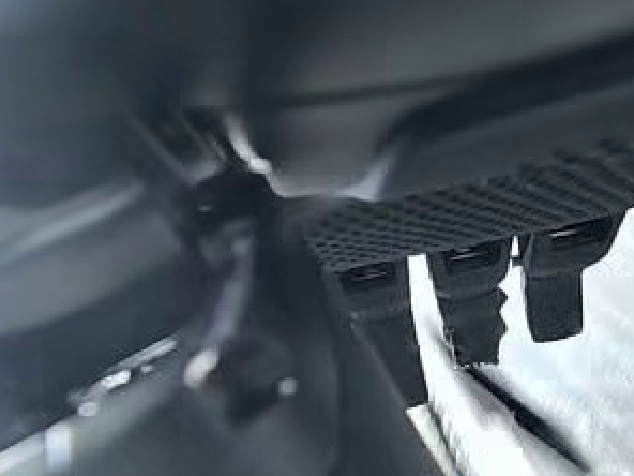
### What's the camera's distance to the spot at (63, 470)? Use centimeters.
5.2 centimeters, roughly.

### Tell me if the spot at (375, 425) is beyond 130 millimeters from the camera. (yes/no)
No.

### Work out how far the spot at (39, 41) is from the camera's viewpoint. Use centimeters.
Estimated at 5.3 centimeters.

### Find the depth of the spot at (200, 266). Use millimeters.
It's 58 millimeters away.

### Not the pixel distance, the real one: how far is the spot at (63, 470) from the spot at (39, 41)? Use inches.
I get 1.3 inches.

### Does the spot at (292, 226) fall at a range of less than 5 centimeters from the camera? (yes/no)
No.

